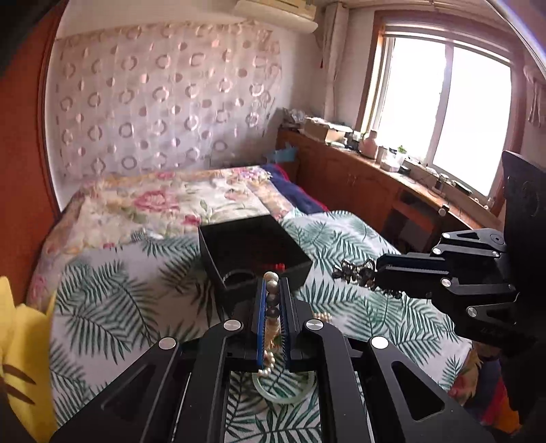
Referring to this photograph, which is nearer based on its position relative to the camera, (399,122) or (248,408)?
(248,408)

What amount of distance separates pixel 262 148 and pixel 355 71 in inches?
52.45

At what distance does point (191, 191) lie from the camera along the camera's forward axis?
1.115 metres

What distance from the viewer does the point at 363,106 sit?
5.295 feet

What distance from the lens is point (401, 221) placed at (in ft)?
4.655

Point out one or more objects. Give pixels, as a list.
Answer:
- pale green ring dish (283,388)

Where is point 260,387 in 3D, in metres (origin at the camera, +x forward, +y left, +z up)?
(0.177, 0.013, -0.165)

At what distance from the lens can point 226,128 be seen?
186.3 centimetres

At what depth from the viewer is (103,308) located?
208 millimetres

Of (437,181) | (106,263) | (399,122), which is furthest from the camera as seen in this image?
(399,122)

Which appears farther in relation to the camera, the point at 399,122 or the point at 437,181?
the point at 399,122

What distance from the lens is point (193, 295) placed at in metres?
0.267

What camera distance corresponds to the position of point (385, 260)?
0.130m

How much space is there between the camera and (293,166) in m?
1.937

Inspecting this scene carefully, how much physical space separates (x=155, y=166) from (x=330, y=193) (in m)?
1.651

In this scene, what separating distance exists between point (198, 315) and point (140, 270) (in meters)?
0.126

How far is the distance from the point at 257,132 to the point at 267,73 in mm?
664

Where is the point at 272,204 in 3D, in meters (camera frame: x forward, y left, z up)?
(1.100, 0.001, 0.146)
